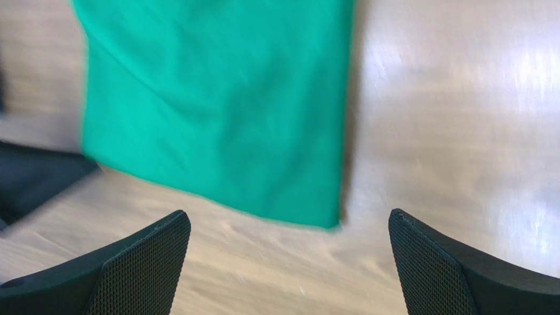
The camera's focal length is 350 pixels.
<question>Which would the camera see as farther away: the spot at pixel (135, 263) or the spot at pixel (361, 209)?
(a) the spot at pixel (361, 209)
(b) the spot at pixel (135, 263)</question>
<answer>(a) the spot at pixel (361, 209)</answer>
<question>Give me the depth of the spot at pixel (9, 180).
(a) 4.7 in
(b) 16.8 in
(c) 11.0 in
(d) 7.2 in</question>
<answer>(c) 11.0 in</answer>
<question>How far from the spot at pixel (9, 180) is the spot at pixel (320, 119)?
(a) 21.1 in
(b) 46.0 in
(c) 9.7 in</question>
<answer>(c) 9.7 in</answer>
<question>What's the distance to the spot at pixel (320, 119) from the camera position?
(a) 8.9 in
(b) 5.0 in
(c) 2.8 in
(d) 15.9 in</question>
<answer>(a) 8.9 in</answer>
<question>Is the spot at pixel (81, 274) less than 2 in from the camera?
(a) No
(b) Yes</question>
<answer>(a) No</answer>
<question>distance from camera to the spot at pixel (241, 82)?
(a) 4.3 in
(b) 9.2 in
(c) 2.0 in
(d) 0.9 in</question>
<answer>(b) 9.2 in</answer>
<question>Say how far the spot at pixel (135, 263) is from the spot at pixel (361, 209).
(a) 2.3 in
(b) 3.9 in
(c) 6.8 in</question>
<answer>(c) 6.8 in</answer>
